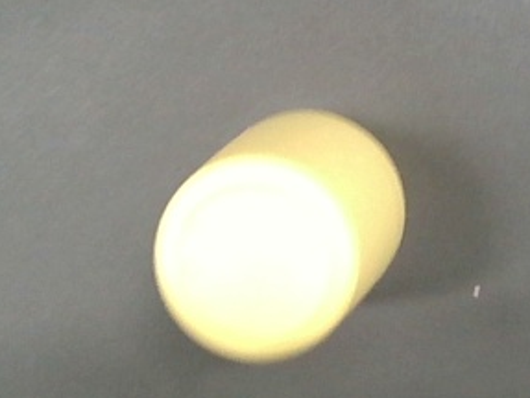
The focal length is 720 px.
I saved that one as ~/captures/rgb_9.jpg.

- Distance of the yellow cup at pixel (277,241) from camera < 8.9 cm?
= no
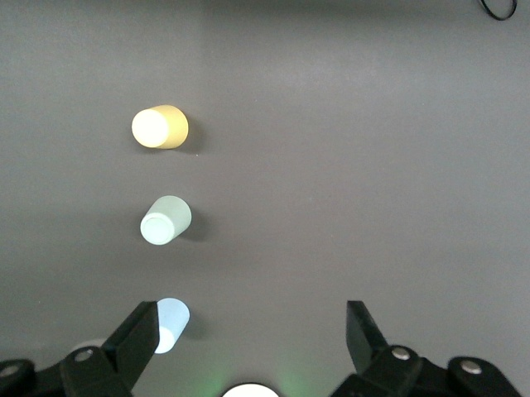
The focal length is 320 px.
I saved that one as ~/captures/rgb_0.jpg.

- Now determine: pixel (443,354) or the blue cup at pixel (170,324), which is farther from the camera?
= pixel (443,354)
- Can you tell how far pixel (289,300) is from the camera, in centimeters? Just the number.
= 65.9
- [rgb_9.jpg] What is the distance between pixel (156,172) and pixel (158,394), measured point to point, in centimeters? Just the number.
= 9.1
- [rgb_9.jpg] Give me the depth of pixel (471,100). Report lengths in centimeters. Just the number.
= 25.6
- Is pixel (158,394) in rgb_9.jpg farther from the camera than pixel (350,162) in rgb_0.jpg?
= no
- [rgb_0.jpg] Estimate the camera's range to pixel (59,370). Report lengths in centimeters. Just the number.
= 10.2
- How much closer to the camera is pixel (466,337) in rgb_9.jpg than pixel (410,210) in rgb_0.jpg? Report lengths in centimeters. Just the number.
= 34.7
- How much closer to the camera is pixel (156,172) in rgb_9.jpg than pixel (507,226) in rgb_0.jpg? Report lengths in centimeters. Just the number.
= 34.7
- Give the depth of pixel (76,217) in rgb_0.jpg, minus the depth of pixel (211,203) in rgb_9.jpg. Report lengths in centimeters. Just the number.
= 41.4
